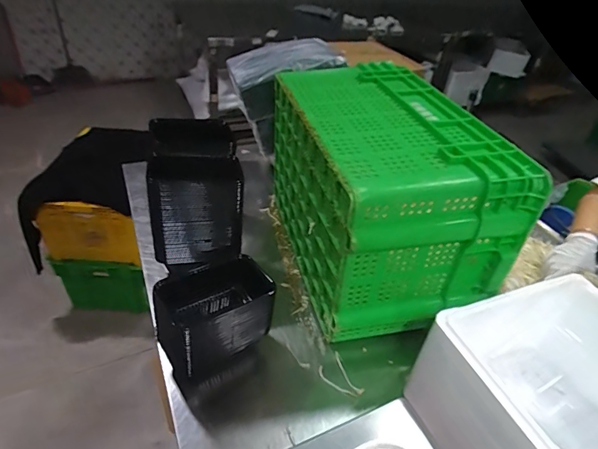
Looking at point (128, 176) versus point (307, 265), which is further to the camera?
point (128, 176)

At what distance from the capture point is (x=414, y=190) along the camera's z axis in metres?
0.601

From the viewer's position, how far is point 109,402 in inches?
59.57

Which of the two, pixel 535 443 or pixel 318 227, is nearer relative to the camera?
pixel 535 443

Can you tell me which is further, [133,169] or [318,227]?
[133,169]

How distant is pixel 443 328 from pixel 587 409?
326 mm

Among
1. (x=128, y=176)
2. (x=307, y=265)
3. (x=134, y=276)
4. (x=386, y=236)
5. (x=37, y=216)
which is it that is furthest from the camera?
(x=134, y=276)

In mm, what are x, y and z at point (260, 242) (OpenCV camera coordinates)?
(-127, 59, 1322)

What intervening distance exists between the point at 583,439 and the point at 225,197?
29.02 inches

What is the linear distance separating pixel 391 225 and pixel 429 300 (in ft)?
0.763

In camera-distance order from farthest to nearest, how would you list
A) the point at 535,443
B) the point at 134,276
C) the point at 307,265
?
the point at 134,276 → the point at 307,265 → the point at 535,443

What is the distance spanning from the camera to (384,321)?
781 millimetres

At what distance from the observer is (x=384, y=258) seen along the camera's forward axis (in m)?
0.666

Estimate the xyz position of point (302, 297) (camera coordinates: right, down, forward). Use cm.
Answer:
(0.9, 16.5, 90.7)

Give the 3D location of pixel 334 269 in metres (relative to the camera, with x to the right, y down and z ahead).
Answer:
(0.064, 0.081, 0.718)

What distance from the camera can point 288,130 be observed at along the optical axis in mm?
918

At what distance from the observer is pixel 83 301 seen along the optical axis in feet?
5.619

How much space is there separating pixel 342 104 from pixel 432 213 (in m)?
0.348

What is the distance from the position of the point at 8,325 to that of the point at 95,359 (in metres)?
0.418

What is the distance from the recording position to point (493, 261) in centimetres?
73.1

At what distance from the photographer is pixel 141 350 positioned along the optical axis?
63.90 inches

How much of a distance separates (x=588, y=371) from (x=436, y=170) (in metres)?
0.439

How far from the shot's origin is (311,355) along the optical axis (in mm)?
833
